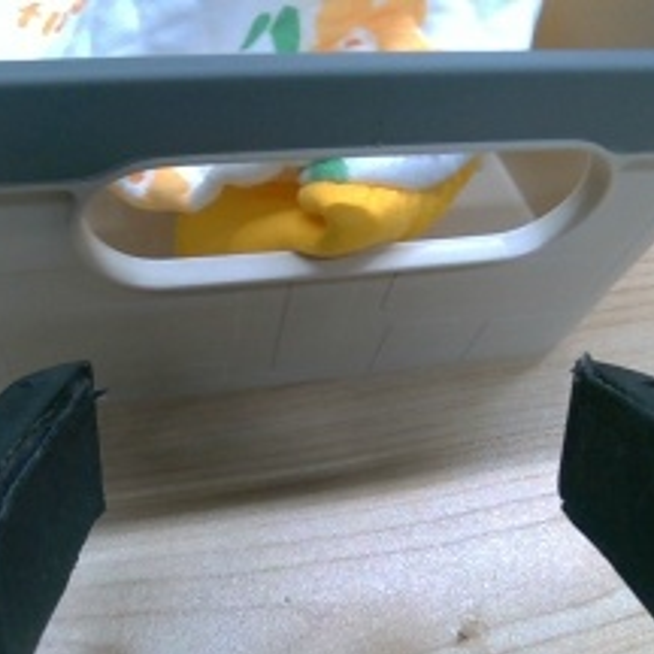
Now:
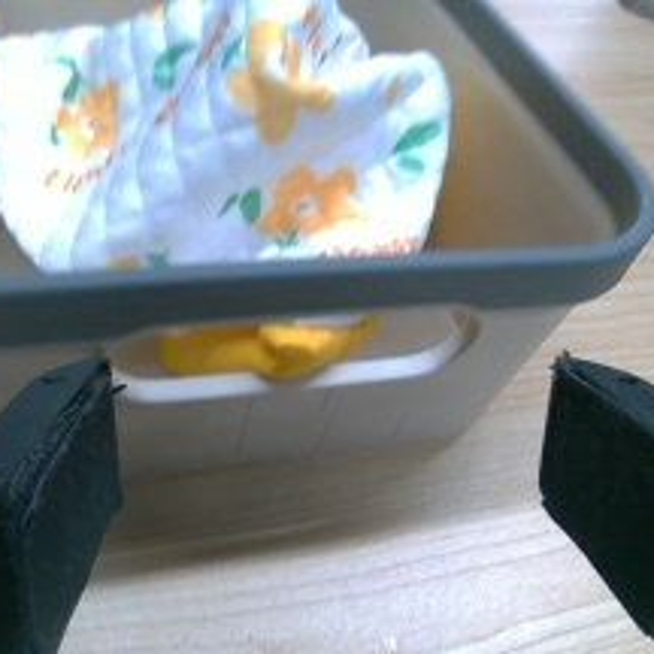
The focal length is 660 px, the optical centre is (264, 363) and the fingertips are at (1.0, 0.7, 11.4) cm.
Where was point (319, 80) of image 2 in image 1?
out of view
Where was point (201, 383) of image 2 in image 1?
[221, 263]
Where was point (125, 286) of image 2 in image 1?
[91, 83]
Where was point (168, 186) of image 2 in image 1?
out of view
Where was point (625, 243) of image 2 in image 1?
out of view
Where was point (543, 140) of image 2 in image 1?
out of view
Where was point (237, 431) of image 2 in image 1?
[271, 335]
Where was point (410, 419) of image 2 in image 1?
[494, 325]
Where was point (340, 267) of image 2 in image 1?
[412, 67]
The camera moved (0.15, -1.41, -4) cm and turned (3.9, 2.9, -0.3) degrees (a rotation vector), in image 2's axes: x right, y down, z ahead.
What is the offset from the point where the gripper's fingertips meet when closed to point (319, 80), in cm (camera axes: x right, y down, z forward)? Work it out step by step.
In image 1: out of view, so can't triangulate
Depth by eye ≈ 15.5 cm
Right of the camera = (x - centre x) × depth / focal length = (319 - 264) × 15.5 / 660 = 1.3 cm
Down from the camera = (y - centre y) × depth / focal length = (80 - 363) × 15.5 / 660 = -6.6 cm
Offset = (right, down, depth) - fingertips = (1.3, -6.6, 15.5) - (1.0, 0.7, 11.4) = (0.3, -7.3, 4.1) cm
Is that point where the fingertips would close? no
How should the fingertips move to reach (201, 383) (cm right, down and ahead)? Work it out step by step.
In image 1: (221, 263)
Lens distortion: small
With the camera's turn undone = (221, 263) rotated by (-3.9, -2.9, 0.3) degrees = (188, 308)
Disparity in y = 308 - 383 = -75 px
Pixels from centre = 308 - 363 = -55 px
Depth = (focal length × move down - pixels from centre × move ahead) / disparity = (660 × (-1.41) - (-55) × (-4)) / (-75) = (-930.6 - 220) / (-75) = -1150.6 / (-75) = 15.3 cm
Right of the camera = (x - centre x) × depth / focal length = (201 - 264) × 15.3 / 660 = -1.5 cm
Down from the camera = (y - centre y) × depth / focal length = (383 - 363) × 15.3 / 660 = 0.5 cm
Offset = (right, down, depth) - fingertips = (-1.5, 0.5, 15.3) - (1.0, 0.7, 11.4) = (-2.5, -0.2, 3.9) cm
Is that point where the fingertips would close? no
